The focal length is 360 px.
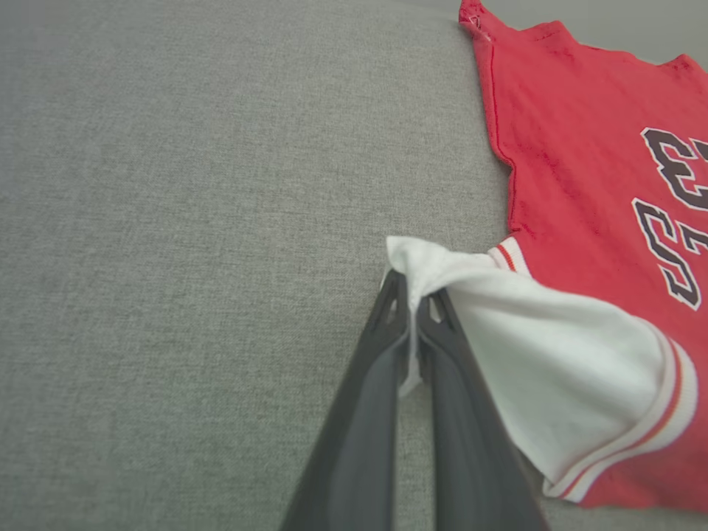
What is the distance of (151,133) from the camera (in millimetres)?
196

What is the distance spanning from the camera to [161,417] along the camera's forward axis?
134mm

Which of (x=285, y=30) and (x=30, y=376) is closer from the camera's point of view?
(x=30, y=376)

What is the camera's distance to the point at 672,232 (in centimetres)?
18.9

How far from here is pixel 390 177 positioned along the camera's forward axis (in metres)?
0.193

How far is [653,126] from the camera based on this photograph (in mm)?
245

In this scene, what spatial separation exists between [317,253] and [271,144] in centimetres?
7.3

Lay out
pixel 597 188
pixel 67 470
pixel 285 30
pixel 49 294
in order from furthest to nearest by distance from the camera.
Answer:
pixel 285 30 → pixel 597 188 → pixel 49 294 → pixel 67 470

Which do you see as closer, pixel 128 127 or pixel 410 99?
pixel 128 127

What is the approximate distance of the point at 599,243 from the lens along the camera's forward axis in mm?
178

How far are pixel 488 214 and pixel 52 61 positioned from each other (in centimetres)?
27.5

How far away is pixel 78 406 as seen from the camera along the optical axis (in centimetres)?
13.4

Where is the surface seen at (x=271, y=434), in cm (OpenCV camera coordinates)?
(-2.9, 6.0, 13.4)

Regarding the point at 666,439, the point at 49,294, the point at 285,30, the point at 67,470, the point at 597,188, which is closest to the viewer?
the point at 666,439

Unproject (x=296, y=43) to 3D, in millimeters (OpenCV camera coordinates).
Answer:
(-40, -159, 254)

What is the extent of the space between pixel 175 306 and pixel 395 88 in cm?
18.7

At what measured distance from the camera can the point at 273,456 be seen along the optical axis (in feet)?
0.430

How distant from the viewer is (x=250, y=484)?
0.127m

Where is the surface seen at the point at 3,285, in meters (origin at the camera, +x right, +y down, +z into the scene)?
(-0.137, 0.008, 0.151)

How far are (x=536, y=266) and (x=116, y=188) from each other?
0.664 ft

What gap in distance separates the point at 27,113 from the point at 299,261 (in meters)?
0.171

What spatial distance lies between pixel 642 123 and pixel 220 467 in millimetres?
342

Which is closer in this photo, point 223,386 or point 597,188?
point 223,386
